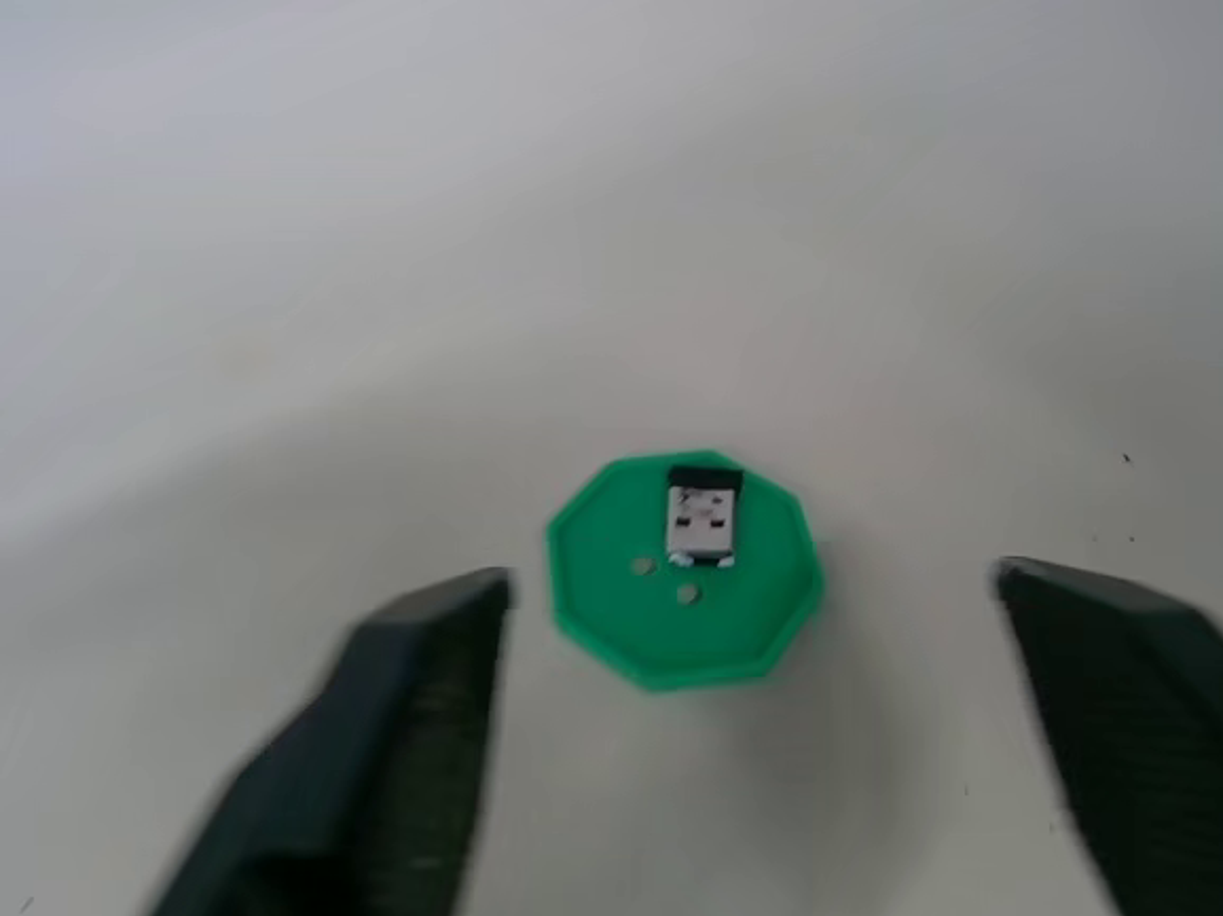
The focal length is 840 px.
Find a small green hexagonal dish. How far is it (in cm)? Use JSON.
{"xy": [682, 574], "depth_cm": 14.8}
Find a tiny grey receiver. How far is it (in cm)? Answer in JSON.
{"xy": [703, 519], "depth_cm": 15.2}
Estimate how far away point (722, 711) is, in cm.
13.6
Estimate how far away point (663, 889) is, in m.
0.116
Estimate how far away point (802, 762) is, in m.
0.131
